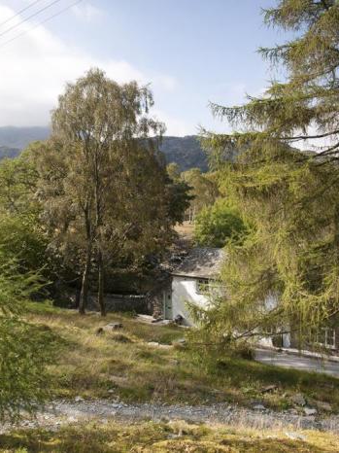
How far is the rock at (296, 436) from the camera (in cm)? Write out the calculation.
Edges: (285, 434), (304, 436)
Real size ≈ 29.6 cm
Apparent size = √((304 − 285)² + (436 − 434)²) = 19 px
Focal length ≈ 380 px
Distance from the camera = focal length × real size / apparent size = 380 × 29.6 / 19 = 592.0 cm
